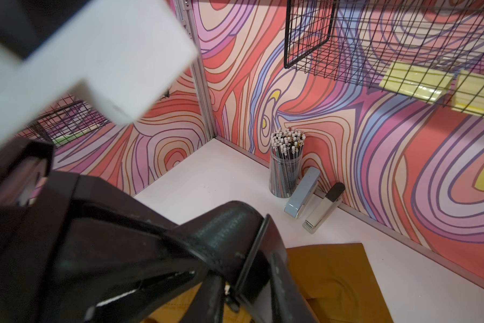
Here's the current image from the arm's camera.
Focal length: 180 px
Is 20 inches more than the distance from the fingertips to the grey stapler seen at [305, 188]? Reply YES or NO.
YES.
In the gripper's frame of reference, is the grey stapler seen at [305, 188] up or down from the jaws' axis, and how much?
7.9 inches down.
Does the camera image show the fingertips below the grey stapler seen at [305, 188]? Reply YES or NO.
YES.
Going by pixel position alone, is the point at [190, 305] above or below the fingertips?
Below.
